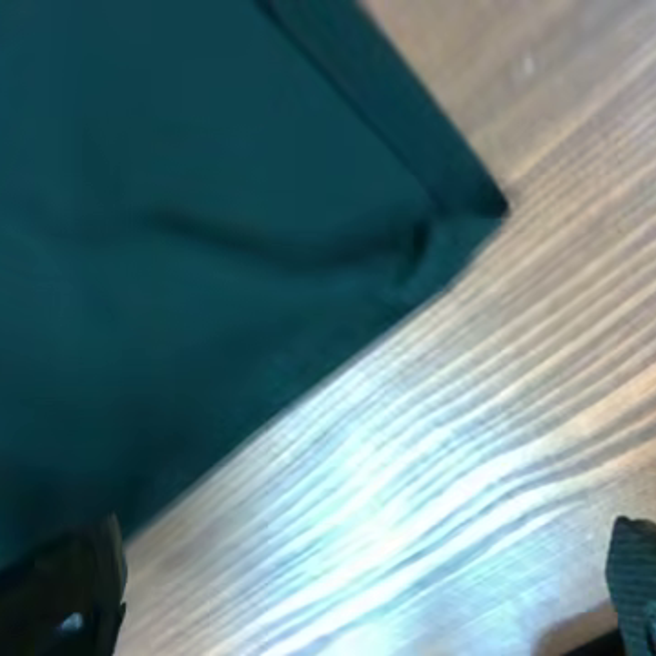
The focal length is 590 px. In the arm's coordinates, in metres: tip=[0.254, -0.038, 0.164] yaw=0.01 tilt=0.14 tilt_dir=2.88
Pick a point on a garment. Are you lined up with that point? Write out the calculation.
Garment: pixel (148, 194)
Spot straight below the gripper: (435, 250)
Gap right in the picture: about -0.133 m
Gap up in the picture: about 0.020 m
Picture right, in the arm's axes = (cos(yaw), sin(yaw)) = (cos(0.01), sin(0.01)) = (1.000, 0.010)
Picture up, in the arm's axes = (-sin(yaw), cos(yaw)) = (-0.010, 1.000)
Move = gap right * picture right + gap up * picture up = -0.133 * (1.000, 0.010) + 0.020 * (-0.010, 1.000) = (-0.133, 0.019) m
Goal = tip + move = (0.254, -0.038) + (-0.133, 0.019) = (0.121, -0.019) m
Length of the move = sqrt((-0.133)^2 + 0.019^2) = 0.134 m
Lined up (within 0.02 m)? 0.134 >= 0.02, so no
